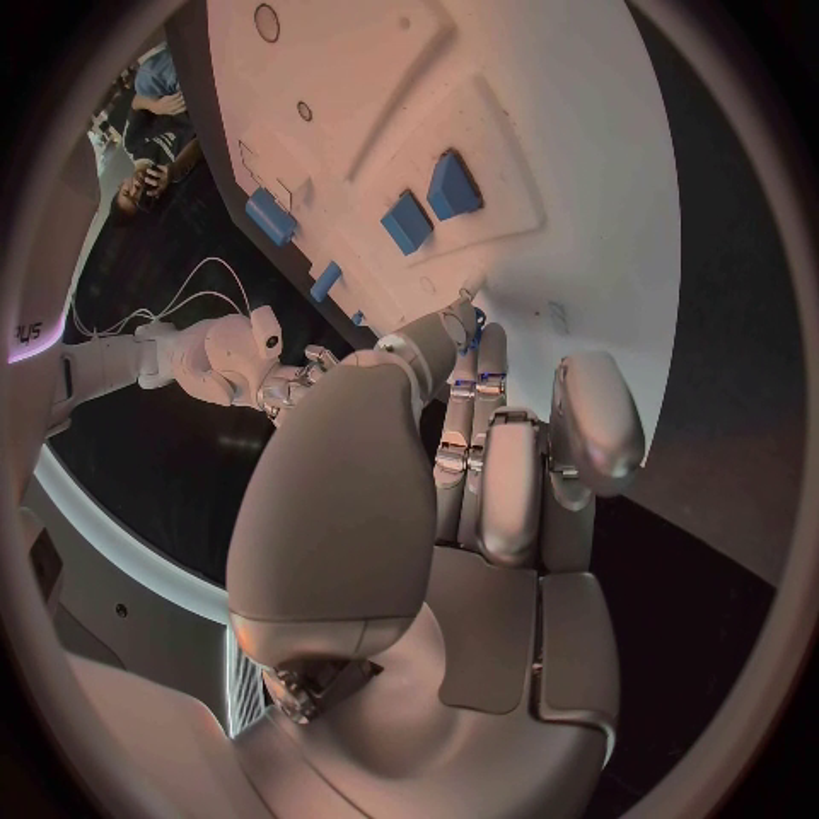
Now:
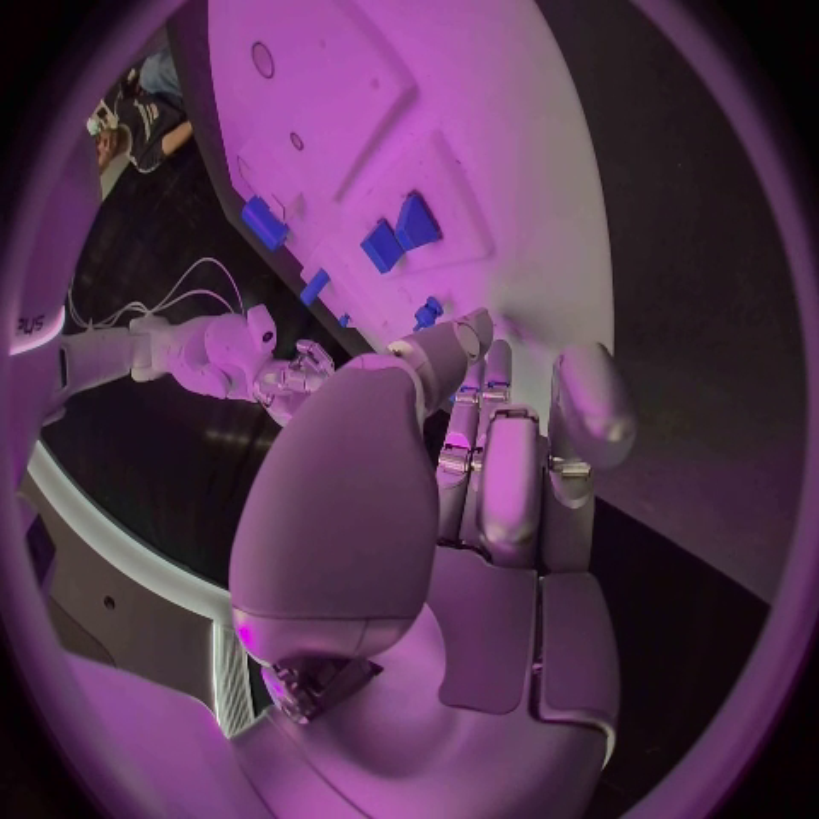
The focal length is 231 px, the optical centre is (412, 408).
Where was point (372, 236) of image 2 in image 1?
[395, 211]
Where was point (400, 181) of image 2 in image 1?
[431, 140]
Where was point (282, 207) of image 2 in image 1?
[289, 193]
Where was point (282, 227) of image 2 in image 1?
[289, 220]
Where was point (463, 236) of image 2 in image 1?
[509, 203]
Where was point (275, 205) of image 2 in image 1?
[281, 193]
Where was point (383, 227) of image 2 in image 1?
[407, 200]
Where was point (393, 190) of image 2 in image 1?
[422, 152]
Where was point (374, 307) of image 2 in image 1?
[391, 302]
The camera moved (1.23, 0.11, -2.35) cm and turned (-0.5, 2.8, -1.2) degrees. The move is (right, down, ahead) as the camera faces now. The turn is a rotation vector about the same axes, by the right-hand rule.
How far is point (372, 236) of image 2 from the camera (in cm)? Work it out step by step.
In image 1: (395, 211)
Lens distortion: too large to triangulate
Depth by eye: about 12.0 cm
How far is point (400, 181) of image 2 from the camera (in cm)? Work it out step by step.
In image 1: (431, 140)
Lens distortion: too large to triangulate
Depth by eye: about 9.3 cm
